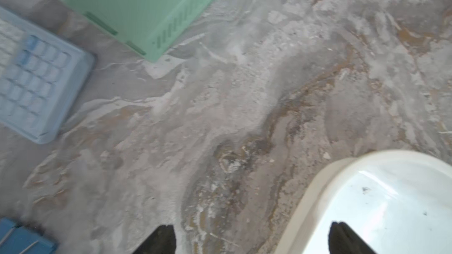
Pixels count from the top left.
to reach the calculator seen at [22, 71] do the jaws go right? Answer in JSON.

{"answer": false}

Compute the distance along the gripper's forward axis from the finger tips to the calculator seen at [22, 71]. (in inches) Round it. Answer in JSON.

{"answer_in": 4}

